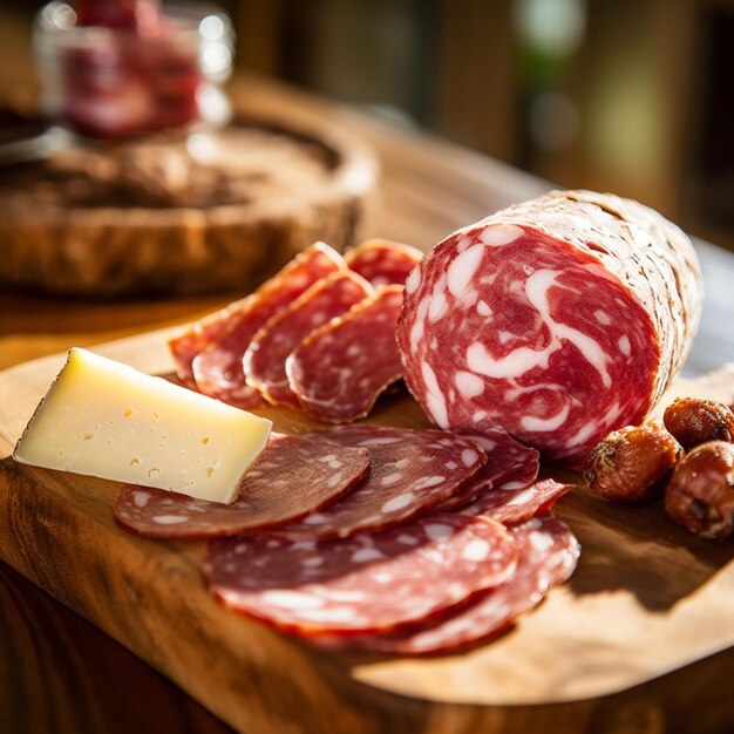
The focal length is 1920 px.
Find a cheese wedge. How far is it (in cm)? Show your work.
Position in the image: (140, 430)
Edges: (36, 409), (257, 454)
Span in the image = √((257 - 36)² + (454 - 409)²) = 226 px
Physical span ≈ 6.6 cm
Distance from the camera = focal length × physical span / span in the image = 1920 × 6.6 / 226 = 56.1 cm
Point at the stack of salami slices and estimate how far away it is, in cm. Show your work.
Position in the image: (375, 536)
Edges: (115, 515), (576, 543)
Span in the image = √((576 - 115)² + (543 - 515)²) = 462 px
Physical span ≈ 12.5 cm
Distance from the camera = focal length × physical span / span in the image = 1920 × 12.5 / 462 = 51.9 cm
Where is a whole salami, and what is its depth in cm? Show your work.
Position in the image: (552, 320)
Edges: (405, 372), (698, 269)
Span in the image = √((698 - 405)² + (372 - 269)²) = 311 px
Physical span ≈ 9.3 cm
Distance from the camera = focal length × physical span / span in the image = 1920 × 9.3 / 311 = 57.4 cm
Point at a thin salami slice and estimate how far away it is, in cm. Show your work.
Position in the image: (361, 573)
Edges: (211, 588), (516, 559)
Span in the image = √((516 - 211)² + (588 - 559)²) = 306 px
Physical span ≈ 8.0 cm
Distance from the camera = focal length × physical span / span in the image = 1920 × 8.0 / 306 = 50.2 cm
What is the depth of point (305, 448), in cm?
57.3
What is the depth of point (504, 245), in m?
0.57
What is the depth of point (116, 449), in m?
0.56
